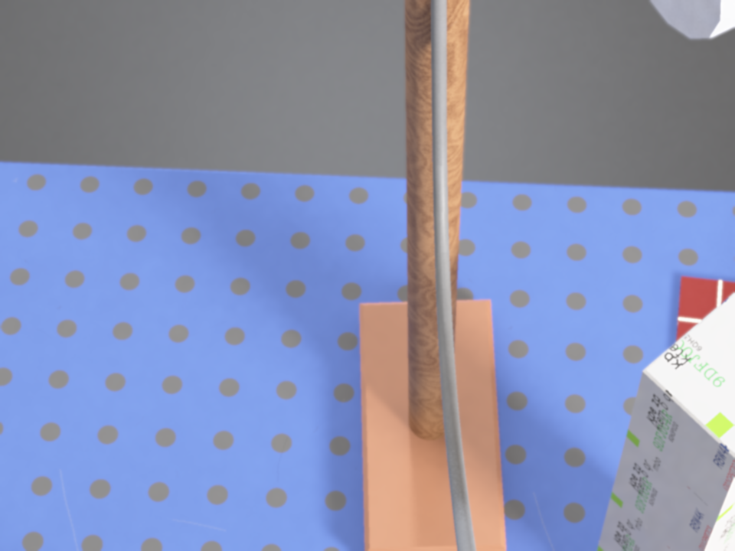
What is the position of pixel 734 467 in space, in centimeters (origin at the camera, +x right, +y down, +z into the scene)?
(10.8, 5.7, 53.4)

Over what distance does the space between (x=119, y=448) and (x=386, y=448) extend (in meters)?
0.113

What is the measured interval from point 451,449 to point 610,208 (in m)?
0.362

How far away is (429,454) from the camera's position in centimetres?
73.4

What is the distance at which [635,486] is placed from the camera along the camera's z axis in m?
0.608

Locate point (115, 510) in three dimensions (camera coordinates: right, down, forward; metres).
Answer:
(-0.103, 0.096, 0.742)

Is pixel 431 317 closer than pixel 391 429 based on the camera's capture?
Yes

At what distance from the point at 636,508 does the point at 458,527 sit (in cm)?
21.7

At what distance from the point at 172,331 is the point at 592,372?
0.181m

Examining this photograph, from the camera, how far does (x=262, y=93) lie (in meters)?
1.960

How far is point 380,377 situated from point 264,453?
58 millimetres

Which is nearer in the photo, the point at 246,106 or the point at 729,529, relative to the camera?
the point at 729,529

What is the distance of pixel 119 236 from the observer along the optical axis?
804 mm

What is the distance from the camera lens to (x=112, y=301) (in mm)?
789

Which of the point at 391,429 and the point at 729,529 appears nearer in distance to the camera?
the point at 729,529

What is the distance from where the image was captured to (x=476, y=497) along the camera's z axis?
72.5 centimetres

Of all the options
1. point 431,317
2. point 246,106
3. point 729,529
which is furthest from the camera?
point 246,106

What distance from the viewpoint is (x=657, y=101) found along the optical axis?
1943mm

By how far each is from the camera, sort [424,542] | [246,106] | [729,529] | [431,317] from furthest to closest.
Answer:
[246,106]
[424,542]
[431,317]
[729,529]

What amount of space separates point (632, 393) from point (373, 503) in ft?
0.402

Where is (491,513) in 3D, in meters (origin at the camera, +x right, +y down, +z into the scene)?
(0.050, 0.095, 0.722)

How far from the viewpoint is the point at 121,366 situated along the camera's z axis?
2.538ft

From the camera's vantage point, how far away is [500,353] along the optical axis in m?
0.772
